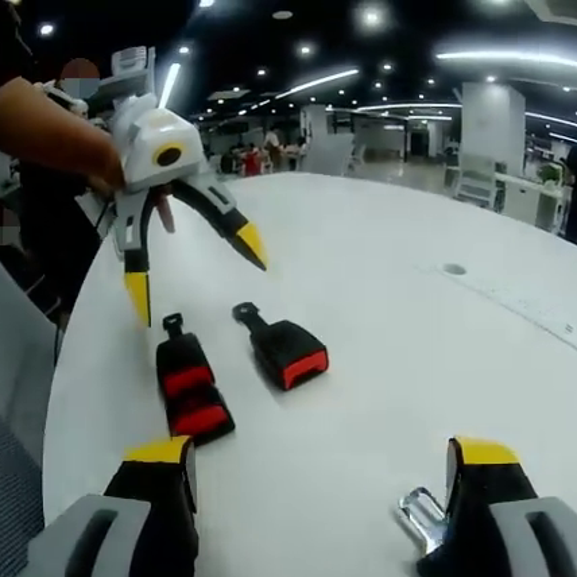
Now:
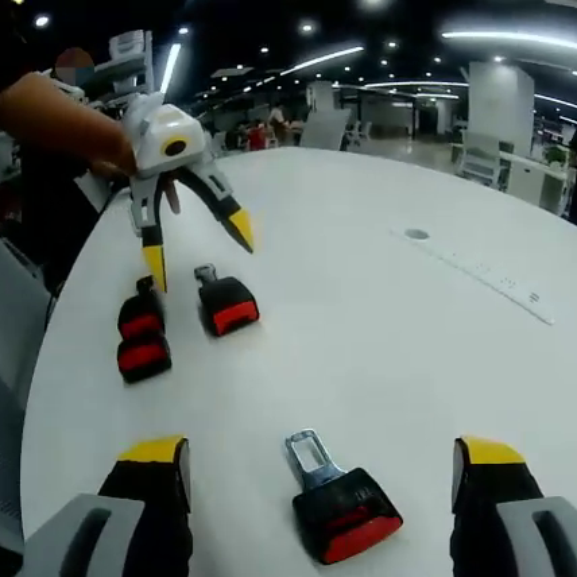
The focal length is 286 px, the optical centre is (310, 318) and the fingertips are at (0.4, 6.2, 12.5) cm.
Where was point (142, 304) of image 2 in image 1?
[180, 348]
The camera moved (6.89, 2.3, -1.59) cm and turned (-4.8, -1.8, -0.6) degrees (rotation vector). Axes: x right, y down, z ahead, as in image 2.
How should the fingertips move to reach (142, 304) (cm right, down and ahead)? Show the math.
In image 1: (180, 348)
Lens distortion: too large to triangulate
Estimated depth ≈ 26.7 cm
Right of the camera ≈ -18.0 cm
Down from the camera ≈ -1.6 cm
Offset = (right, down, depth) - fingertips = (-18.0, -1.6, 26.7) - (0.4, 6.2, 12.5) = (-18.4, -7.8, 14.2) cm
Between the fingers? no
